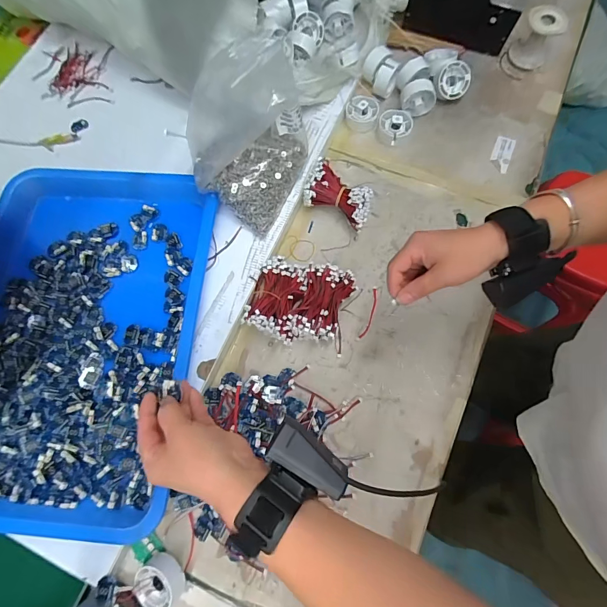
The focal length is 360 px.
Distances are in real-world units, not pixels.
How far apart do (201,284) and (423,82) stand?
0.474m

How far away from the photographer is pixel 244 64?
37.0 centimetres

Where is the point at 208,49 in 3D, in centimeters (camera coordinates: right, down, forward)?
(-14.0, -37.1, 52.0)

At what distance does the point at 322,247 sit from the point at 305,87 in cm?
25.3

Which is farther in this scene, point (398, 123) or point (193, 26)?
point (398, 123)

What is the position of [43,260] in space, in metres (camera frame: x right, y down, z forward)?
(-0.386, -0.064, 0.528)

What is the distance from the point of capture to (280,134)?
1.593 ft

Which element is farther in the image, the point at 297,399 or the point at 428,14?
the point at 428,14

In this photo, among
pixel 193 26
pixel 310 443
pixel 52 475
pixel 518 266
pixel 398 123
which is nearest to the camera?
pixel 310 443

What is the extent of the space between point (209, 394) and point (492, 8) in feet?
2.484

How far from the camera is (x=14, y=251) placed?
528mm

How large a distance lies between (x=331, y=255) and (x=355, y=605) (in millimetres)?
417

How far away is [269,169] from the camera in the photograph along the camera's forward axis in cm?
49.4

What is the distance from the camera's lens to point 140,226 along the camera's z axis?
542 mm

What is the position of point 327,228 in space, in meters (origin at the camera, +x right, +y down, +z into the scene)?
(0.038, -0.120, 0.565)

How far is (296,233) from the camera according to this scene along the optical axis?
0.562m

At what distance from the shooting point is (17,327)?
0.491 meters

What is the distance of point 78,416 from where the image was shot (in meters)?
0.444

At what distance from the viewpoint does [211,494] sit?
0.903 ft

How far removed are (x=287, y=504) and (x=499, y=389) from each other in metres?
0.528

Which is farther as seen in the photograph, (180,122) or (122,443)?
(180,122)

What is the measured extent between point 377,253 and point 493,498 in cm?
41.8

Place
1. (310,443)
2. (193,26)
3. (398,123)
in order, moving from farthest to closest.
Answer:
(398,123) → (193,26) → (310,443)
